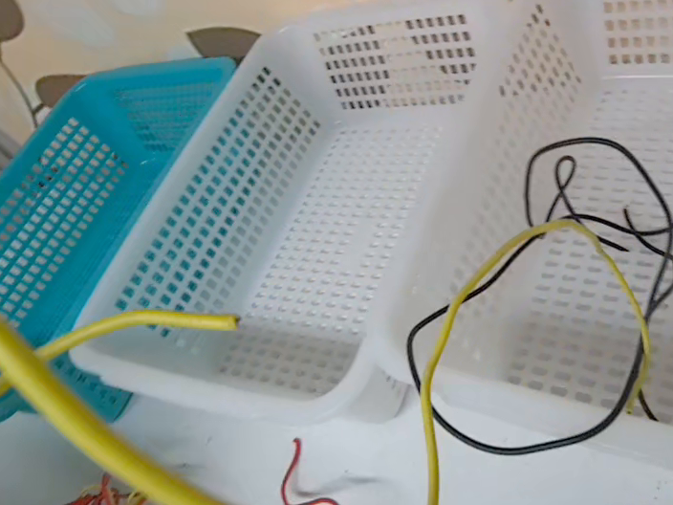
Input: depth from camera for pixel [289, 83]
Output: 63.3 centimeters
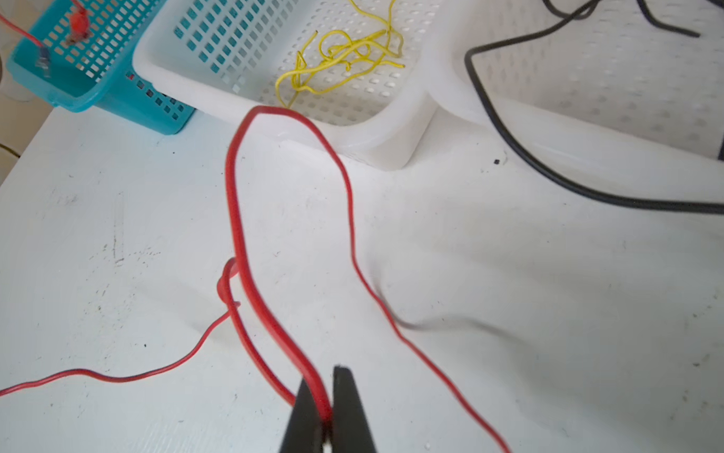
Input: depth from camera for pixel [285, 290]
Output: 26.9 centimeters
